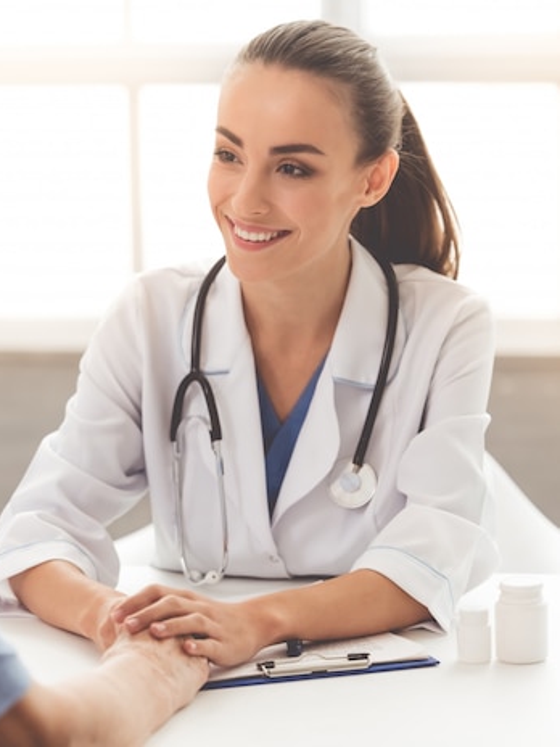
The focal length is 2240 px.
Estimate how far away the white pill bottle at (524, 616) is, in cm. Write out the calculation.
Edges: (521, 578), (521, 664)
Real size ~ 7.5 cm
Size in the image = 664 - 578 = 86 px
Depth = focal length * real size / size in the image = 2240 * 7.5 / 86 = 195.3 cm
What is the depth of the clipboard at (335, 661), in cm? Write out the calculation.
Edges: (205, 683), (439, 661)
Real size ~ 20.6 cm
Size in the image = sqrt((439 - 205)**2 + (683 - 661)**2) = 235 px
Depth = focal length * real size / size in the image = 2240 * 20.6 / 235 = 196.4 cm
